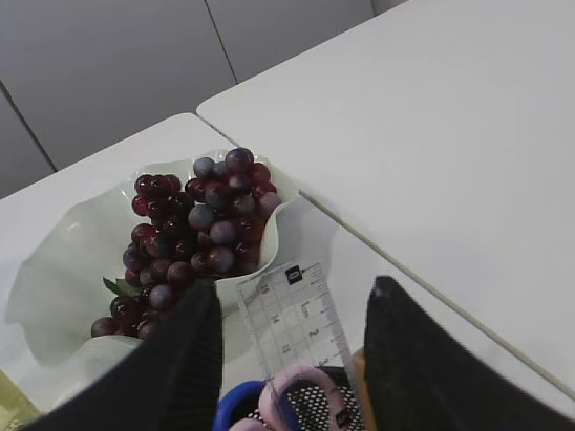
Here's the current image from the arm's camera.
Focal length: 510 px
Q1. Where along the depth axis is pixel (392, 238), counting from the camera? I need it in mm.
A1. Approximately 386 mm.

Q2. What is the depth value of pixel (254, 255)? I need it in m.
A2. Approximately 0.365 m.

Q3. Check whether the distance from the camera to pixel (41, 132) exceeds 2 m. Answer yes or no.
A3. No.

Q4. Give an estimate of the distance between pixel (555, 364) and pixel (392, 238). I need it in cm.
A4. Approximately 14.3 cm.

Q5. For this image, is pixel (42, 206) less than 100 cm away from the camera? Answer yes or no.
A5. Yes.

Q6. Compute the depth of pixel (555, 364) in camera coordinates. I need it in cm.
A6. Approximately 27.0 cm.

